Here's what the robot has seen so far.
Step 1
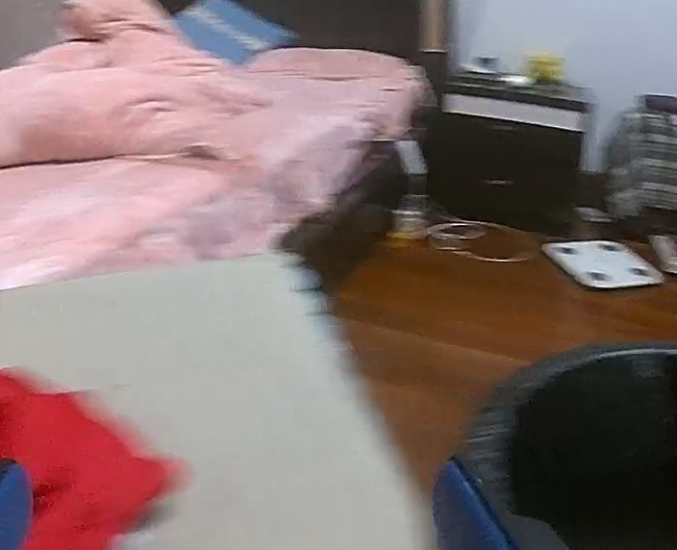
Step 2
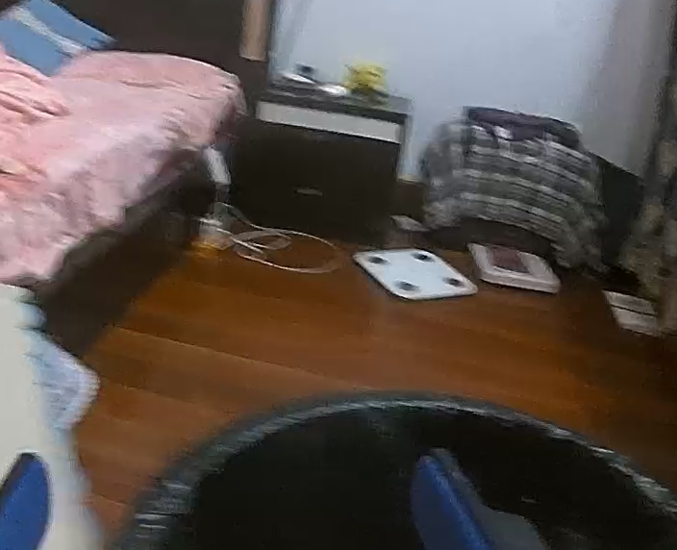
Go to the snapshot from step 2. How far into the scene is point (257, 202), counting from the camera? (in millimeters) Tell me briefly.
The distance from the camera to point (257, 202) is 1991 mm.

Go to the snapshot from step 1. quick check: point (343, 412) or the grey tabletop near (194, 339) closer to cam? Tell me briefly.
Weighing point (343, 412) against the grey tabletop near (194, 339) for camera distance, the nearer is point (343, 412).

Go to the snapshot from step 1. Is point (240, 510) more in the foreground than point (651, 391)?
yes

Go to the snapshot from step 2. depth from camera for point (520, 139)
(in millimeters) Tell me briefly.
Measured from the camera, point (520, 139) is 1901 mm away.

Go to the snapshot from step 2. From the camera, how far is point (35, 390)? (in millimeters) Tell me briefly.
Looking through the camera, point (35, 390) is about 364 mm away.

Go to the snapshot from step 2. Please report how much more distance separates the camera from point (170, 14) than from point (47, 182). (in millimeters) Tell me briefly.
Depth-wise, point (170, 14) exceeds point (47, 182) by 1060 mm.

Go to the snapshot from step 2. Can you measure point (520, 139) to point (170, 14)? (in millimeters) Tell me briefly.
Measured point to point, point (520, 139) and point (170, 14) are 1361 mm apart.

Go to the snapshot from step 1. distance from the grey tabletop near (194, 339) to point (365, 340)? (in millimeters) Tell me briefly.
The Euclidean distance from the grey tabletop near (194, 339) to point (365, 340) measures 951 mm.

